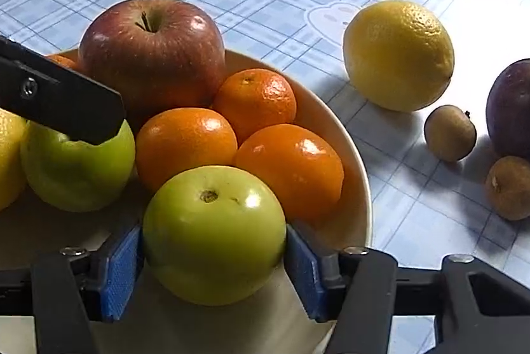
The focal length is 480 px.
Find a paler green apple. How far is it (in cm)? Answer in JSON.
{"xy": [212, 222], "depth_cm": 12.4}
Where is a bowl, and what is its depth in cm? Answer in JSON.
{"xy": [269, 323], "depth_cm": 15.2}
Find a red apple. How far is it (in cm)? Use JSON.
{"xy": [159, 49], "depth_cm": 18.9}
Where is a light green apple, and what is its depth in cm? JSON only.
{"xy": [78, 176], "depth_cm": 16.0}
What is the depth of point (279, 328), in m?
0.149
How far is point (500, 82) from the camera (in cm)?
19.9
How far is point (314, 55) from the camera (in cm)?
27.6
